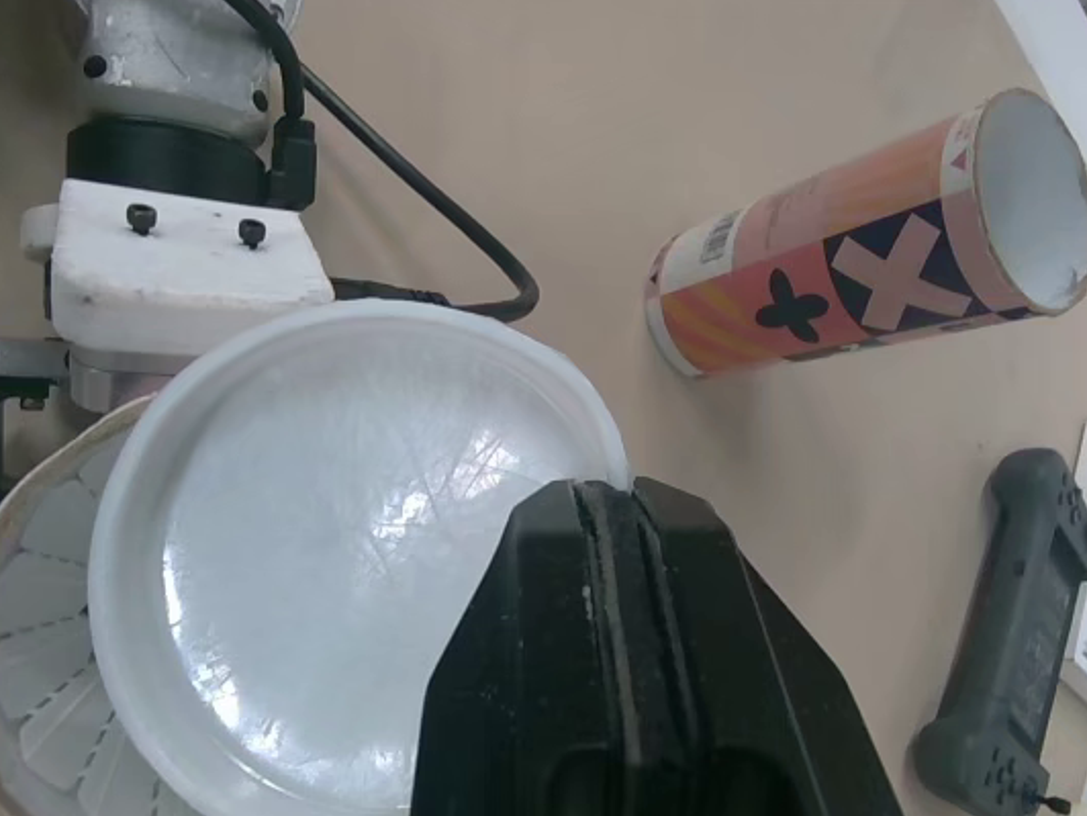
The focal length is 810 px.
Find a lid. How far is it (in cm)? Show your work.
Position in the image: (332, 569)
Endpoints: (180, 794), (463, 315)
Apparent size = √((463 − 180)² + (794 − 315)²) = 556 px
True size ≈ 6.9 cm
Depth = focal length × true size / apparent size = 810 × 6.9 / 556 = 10.1 cm
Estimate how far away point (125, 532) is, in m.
0.097
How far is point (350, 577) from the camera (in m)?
0.108
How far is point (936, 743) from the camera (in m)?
0.425
